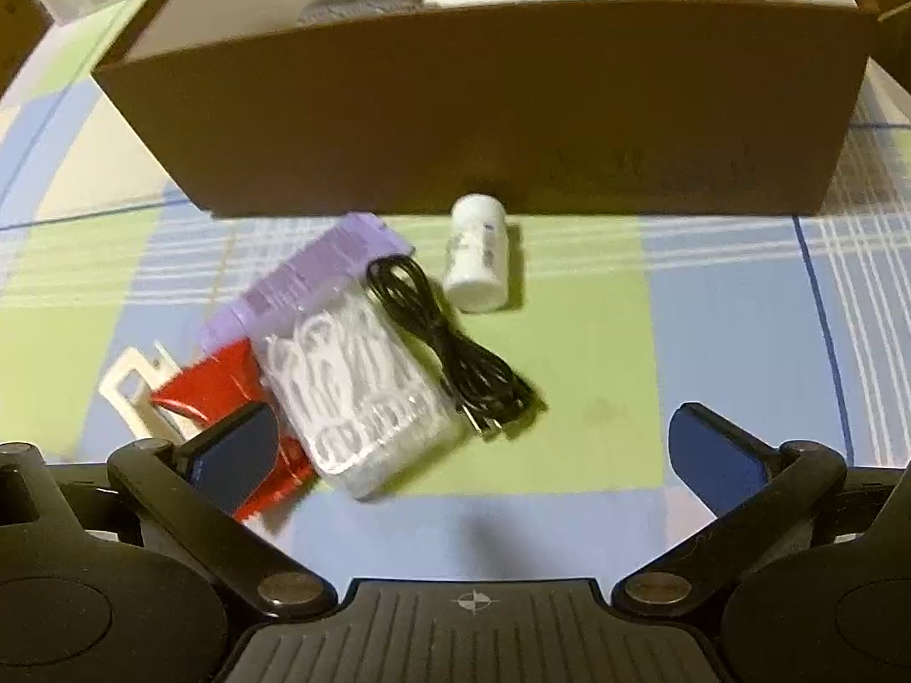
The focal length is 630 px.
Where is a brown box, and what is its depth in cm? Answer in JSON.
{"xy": [492, 115], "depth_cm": 24.5}
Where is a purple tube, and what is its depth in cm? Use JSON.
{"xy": [300, 278], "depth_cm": 28.5}
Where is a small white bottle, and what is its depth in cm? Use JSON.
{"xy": [475, 253], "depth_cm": 26.2}
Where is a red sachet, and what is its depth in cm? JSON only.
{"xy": [216, 391], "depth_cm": 23.5}
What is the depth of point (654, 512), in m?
0.208
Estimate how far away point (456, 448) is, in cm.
24.1
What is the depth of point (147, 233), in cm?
36.0
